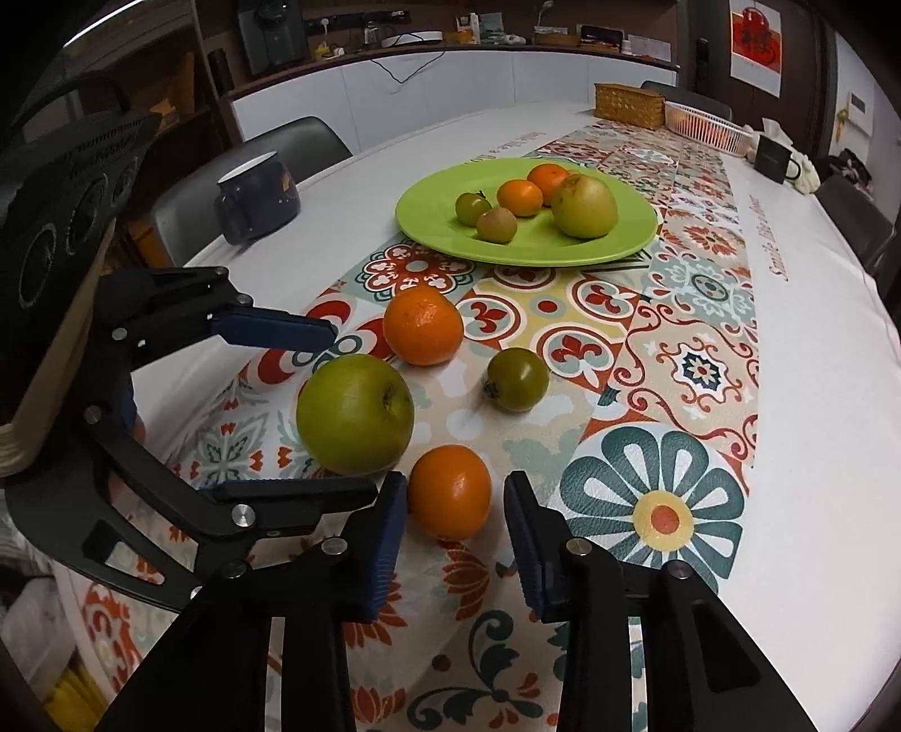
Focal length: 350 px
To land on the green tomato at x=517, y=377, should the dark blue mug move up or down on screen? down
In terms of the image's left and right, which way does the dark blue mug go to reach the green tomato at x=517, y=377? right
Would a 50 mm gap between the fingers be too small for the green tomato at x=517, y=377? No
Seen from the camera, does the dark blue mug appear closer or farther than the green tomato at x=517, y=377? farther
